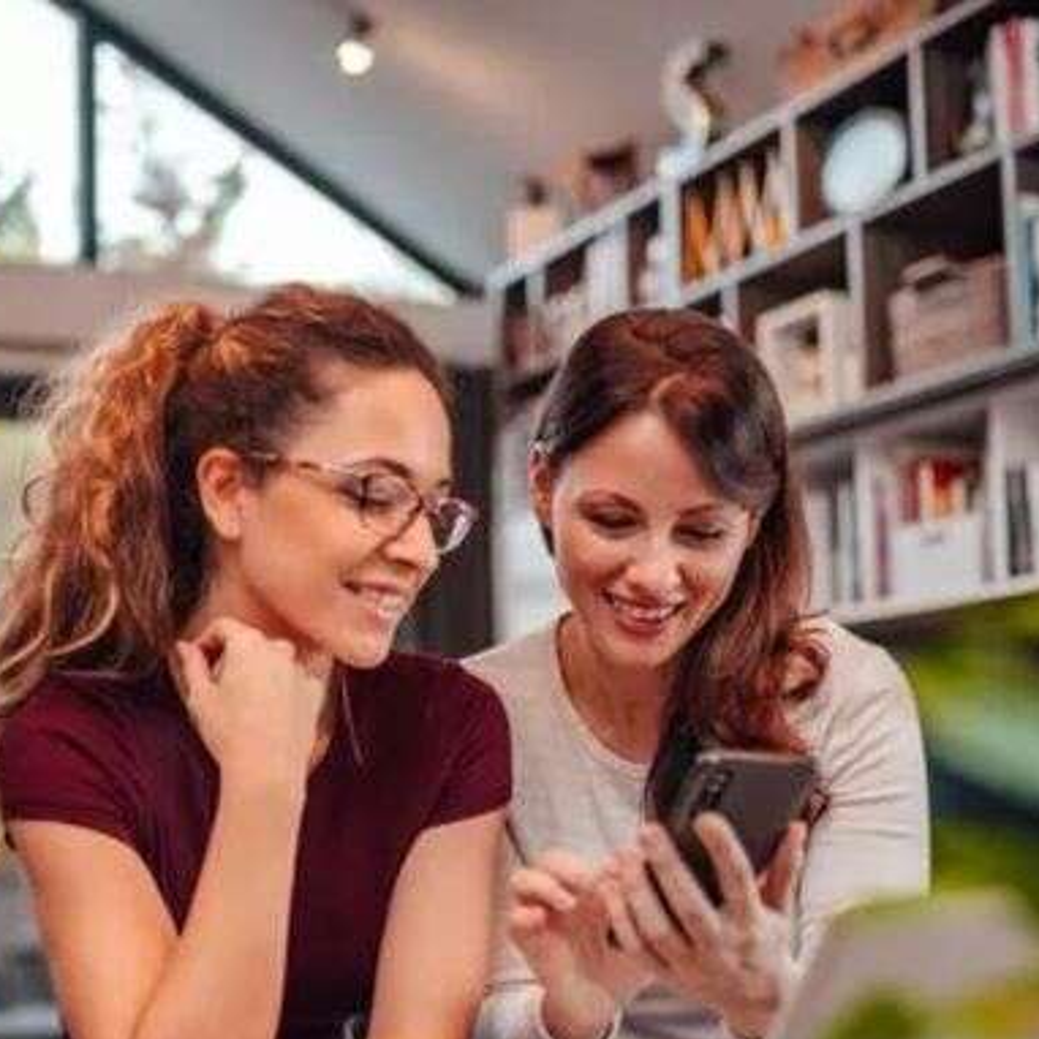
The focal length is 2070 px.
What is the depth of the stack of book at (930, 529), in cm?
367.4
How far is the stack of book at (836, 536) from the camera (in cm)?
396.1
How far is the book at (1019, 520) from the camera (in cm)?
341.4
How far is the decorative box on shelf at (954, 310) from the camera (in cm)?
362.2
